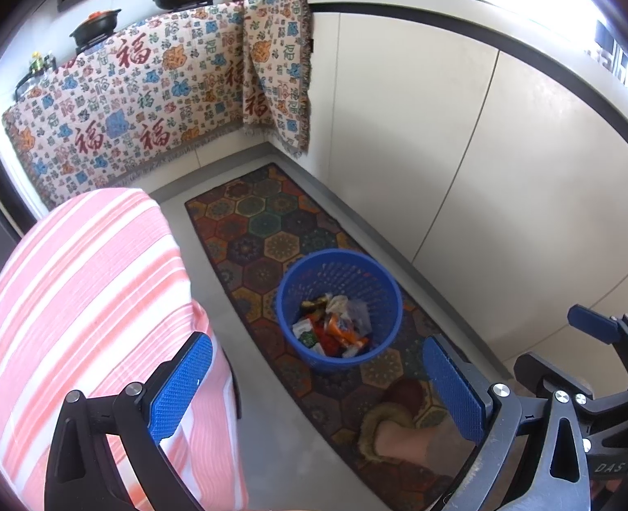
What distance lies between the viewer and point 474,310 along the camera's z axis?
1.732 feet

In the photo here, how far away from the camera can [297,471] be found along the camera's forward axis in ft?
1.417

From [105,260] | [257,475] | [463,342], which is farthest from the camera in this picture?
[463,342]

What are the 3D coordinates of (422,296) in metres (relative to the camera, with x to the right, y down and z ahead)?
(0.327, 0.121, 0.708)

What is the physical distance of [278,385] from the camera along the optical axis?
0.566m

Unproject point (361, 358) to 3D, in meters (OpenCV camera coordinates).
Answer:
(0.079, 0.170, 0.392)

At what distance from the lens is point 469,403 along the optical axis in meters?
0.061

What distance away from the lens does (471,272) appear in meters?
0.496

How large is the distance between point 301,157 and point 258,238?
1.133ft

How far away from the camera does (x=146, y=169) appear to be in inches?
30.22

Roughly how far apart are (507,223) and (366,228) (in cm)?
50.4

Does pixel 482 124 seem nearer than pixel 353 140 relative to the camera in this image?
Yes

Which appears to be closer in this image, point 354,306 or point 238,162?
point 354,306

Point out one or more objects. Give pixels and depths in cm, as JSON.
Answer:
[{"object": "blue plastic waste basket", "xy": [375, 279], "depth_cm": 51.8}]

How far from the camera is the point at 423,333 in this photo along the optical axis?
64.5 centimetres

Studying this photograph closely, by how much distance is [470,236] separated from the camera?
0.461 m

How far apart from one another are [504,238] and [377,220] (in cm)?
38.4
